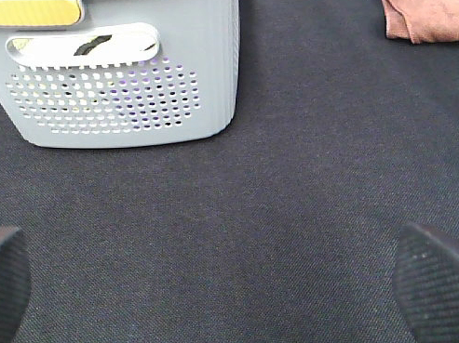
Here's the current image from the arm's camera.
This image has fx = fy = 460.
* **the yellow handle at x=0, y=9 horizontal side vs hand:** left
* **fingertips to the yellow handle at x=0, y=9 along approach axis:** 8.3 inches
